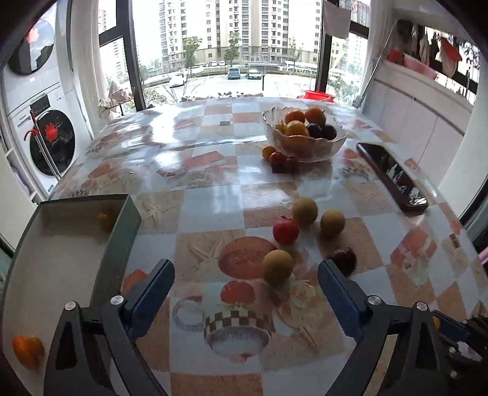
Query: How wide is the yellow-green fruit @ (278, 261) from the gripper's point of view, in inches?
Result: I'd put it at 0.9 inches.
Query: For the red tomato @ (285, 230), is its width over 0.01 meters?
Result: Yes
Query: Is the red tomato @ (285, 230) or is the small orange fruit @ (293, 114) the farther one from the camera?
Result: The small orange fruit is further away.
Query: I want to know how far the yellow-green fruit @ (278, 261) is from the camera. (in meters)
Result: It's 0.128 meters away.
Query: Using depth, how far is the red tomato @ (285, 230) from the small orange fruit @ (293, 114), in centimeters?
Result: ~20.3 centimeters
